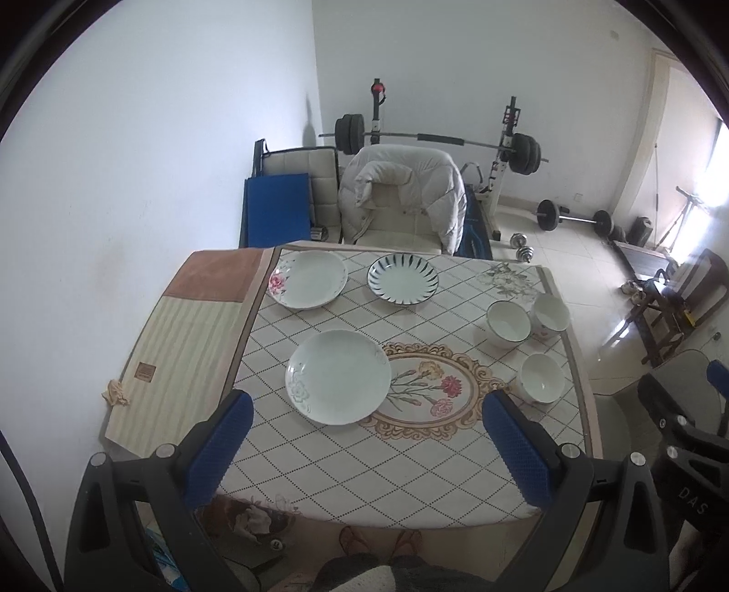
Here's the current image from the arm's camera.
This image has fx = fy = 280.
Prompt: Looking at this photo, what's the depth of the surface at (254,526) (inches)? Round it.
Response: Somewhere near 28 inches.

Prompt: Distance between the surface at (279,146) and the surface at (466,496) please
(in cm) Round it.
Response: My estimate is 173 centimetres.

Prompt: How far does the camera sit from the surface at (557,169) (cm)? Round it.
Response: It's about 187 centimetres away.

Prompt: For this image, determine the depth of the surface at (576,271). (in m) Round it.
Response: Somewhere near 1.75 metres.

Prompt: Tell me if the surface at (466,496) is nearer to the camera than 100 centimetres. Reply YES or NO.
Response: YES.

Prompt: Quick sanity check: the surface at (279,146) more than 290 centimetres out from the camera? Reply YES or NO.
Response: NO.

